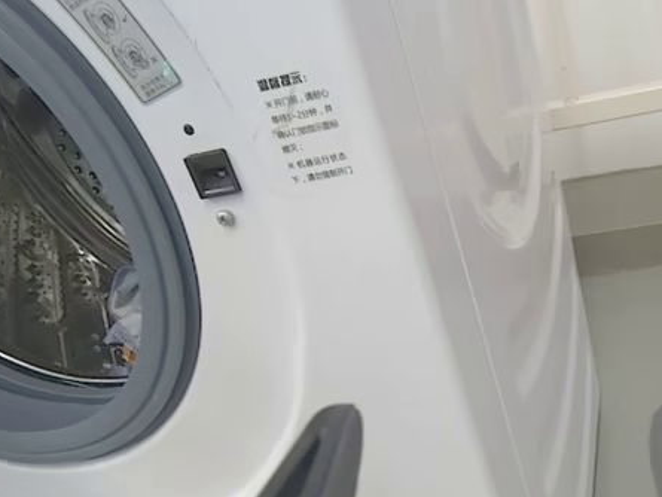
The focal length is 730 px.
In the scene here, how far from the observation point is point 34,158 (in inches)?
31.32

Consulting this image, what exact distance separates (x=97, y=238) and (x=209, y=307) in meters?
0.400

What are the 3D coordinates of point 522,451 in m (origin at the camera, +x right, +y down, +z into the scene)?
(0.123, 0.132, 0.446)

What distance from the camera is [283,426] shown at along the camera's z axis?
1.400 feet

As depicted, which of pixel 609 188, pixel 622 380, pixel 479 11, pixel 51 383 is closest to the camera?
pixel 479 11

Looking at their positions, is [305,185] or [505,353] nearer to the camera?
[305,185]

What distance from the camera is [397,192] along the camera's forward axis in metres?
0.330

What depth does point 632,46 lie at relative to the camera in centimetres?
106.3

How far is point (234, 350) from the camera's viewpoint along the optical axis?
1.396ft

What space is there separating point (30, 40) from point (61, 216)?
1.459 feet

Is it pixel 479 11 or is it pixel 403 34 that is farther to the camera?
pixel 479 11

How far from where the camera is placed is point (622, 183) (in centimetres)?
115.1

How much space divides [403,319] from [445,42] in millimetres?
161

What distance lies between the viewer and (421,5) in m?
0.379

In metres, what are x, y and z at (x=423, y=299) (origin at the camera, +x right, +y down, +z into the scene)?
(0.045, 0.025, 0.347)

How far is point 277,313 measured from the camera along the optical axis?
0.398 m

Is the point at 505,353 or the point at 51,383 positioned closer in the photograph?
the point at 505,353

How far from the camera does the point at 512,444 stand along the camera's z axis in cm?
42.4

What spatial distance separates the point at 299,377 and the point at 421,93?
0.534 feet

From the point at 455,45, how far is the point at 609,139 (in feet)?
2.664

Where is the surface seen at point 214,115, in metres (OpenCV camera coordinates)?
(-0.051, -0.061, 0.361)

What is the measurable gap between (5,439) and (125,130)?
26.8 cm

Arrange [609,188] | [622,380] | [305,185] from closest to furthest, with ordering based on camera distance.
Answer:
1. [305,185]
2. [622,380]
3. [609,188]
